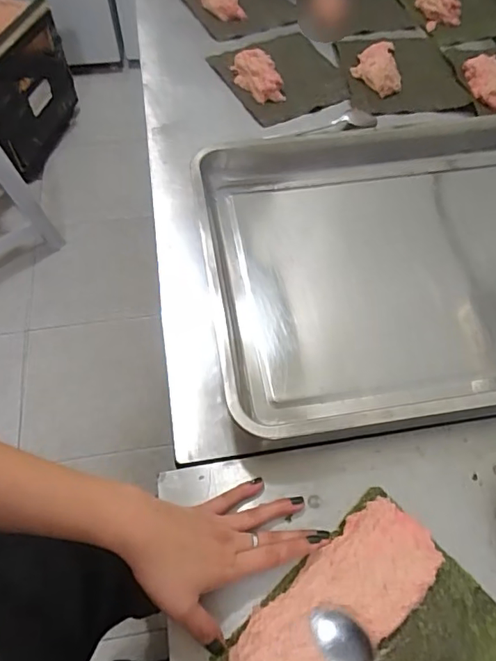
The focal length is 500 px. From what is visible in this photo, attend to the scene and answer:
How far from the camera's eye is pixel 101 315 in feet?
4.871

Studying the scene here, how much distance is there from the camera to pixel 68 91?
1.734 meters

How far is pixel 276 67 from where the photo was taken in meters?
0.744

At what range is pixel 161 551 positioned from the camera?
1.245 ft

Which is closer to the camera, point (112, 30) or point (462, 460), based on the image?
point (462, 460)

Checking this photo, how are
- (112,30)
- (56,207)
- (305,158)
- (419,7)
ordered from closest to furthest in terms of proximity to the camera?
(305,158), (419,7), (56,207), (112,30)

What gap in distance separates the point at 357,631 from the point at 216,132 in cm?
60.1

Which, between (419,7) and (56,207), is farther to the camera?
(56,207)

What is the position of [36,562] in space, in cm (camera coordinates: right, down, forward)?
(-20.4, 22.2, 49.3)

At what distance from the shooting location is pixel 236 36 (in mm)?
803

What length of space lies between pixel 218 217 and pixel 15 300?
42.44 inches

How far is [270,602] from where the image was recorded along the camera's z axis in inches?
16.56

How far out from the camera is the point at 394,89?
0.744 meters

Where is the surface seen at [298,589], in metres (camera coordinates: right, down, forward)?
(0.041, 0.211, 0.423)

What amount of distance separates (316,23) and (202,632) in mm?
903

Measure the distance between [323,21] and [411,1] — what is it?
0.521 feet

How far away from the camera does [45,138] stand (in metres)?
1.664

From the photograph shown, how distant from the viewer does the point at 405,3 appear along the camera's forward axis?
0.849m

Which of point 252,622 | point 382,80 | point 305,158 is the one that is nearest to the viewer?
point 252,622

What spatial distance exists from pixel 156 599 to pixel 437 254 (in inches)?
18.82

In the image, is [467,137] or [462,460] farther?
[467,137]

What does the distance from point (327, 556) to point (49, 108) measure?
172.3cm

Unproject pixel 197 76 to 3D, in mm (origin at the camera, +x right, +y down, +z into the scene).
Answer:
(-81, -410, 781)
